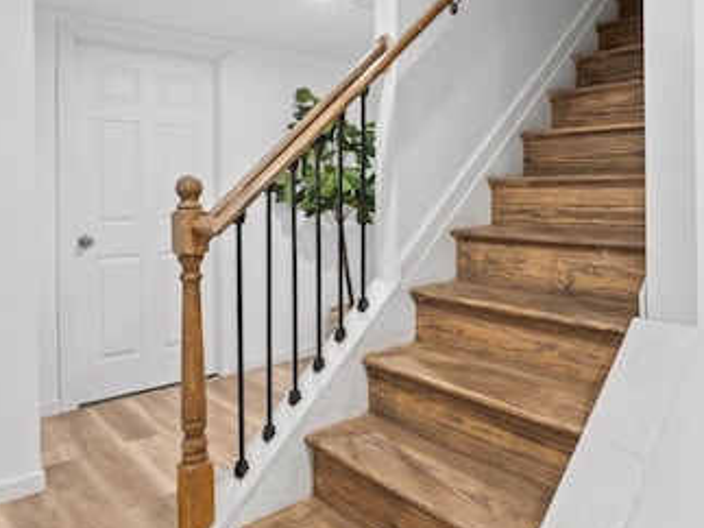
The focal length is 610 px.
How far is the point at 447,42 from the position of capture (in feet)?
7.41

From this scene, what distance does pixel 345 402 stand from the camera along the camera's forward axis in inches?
80.8

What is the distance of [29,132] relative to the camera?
8.22 ft

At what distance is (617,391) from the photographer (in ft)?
4.40

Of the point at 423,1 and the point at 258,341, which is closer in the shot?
the point at 423,1

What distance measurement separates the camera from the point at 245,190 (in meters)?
1.72

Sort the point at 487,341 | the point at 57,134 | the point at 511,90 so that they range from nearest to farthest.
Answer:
the point at 487,341, the point at 511,90, the point at 57,134

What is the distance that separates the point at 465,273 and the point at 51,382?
2.45m

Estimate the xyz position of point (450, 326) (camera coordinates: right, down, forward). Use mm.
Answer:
(345, 205, 2092)

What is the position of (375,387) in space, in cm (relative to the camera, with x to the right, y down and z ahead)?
(9, 40, 207)

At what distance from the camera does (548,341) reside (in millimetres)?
1780

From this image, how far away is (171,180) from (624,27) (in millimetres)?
2711

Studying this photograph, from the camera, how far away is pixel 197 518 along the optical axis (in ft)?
5.91

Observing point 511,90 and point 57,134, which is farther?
point 57,134

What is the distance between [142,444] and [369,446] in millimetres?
1595

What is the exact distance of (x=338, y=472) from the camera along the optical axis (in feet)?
6.16

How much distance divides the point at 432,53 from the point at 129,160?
7.12ft

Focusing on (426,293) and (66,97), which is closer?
(426,293)

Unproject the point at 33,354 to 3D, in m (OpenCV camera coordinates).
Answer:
(-1.26, 0.35, 2.61)

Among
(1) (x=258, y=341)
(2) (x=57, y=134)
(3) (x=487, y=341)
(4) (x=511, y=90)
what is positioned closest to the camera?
(3) (x=487, y=341)

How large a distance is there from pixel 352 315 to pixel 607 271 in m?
0.88

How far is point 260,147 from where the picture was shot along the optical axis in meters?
4.08

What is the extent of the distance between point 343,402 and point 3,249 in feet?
4.93
